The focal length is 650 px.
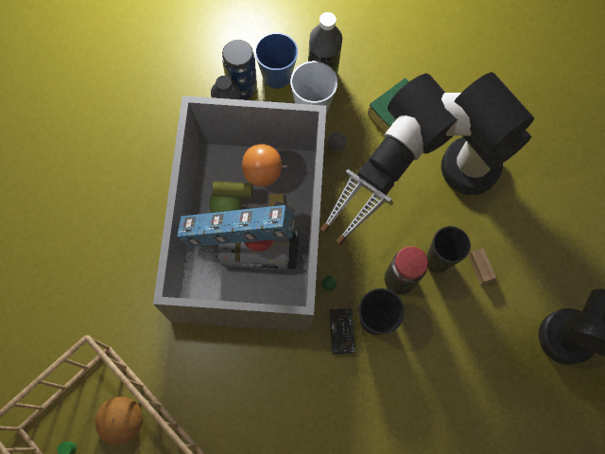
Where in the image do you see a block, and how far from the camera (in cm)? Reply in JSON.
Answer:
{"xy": [481, 266], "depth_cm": 122.5}

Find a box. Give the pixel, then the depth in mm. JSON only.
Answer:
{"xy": [341, 331], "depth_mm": 1185}

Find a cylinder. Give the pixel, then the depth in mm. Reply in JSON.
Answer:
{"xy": [233, 189], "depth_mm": 1191}

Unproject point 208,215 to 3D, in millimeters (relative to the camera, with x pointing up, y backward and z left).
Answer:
(20, -1099, 160)

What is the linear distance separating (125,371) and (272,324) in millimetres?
280

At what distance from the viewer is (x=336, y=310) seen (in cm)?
119.7

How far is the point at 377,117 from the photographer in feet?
4.337

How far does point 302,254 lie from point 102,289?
0.383m

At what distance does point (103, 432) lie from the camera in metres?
1.081

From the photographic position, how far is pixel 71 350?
104.2 centimetres

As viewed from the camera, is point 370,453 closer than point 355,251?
Yes

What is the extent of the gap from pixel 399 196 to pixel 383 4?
456 mm

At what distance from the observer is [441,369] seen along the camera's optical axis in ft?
3.907

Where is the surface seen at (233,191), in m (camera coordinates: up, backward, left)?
(0.065, -1.192, 0.126)

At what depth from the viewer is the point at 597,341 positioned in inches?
40.62

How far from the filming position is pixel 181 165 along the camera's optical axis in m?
1.133

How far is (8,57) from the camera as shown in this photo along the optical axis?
1375 millimetres

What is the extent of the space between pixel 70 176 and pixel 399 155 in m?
0.670

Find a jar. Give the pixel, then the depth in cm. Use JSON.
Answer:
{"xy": [240, 66], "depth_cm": 123.7}

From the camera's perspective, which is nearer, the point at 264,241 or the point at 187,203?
the point at 264,241
